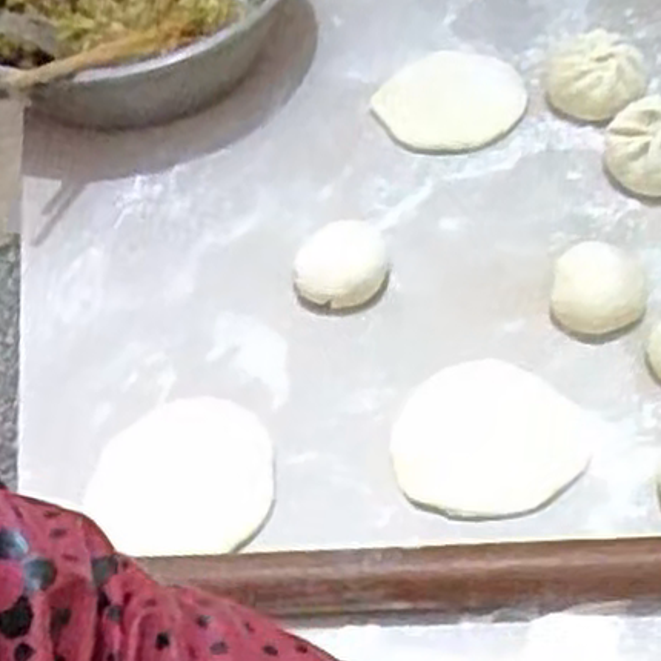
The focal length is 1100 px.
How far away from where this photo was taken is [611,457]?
57.3 centimetres

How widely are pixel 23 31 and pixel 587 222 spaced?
424mm

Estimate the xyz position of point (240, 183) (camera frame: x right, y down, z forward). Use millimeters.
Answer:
(-59, -96, 740)

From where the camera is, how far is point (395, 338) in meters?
0.64

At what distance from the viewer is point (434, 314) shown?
2.129ft

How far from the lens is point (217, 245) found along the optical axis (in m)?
0.71

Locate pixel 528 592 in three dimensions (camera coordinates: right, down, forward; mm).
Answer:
(94, 124, 513)

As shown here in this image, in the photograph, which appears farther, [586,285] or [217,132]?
[217,132]

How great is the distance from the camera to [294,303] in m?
0.66

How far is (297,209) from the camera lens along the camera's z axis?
27.86 inches

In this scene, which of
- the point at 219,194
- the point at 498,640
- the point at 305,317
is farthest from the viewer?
the point at 219,194

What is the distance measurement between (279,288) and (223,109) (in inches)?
7.40

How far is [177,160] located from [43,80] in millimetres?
99

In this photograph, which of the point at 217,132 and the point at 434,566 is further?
the point at 217,132

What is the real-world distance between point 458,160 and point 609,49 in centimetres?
12.0

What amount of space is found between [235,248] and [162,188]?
0.09 meters

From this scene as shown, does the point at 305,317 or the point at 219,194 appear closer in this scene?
the point at 305,317

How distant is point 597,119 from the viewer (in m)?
0.73

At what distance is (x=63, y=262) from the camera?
0.72 meters

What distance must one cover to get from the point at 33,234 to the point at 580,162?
14.23 inches

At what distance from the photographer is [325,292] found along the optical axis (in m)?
0.66

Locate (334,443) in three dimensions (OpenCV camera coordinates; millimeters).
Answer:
(2, 61, 588)

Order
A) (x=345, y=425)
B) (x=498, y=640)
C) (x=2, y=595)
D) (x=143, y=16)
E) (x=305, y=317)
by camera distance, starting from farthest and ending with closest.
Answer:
(x=143, y=16), (x=305, y=317), (x=345, y=425), (x=498, y=640), (x=2, y=595)
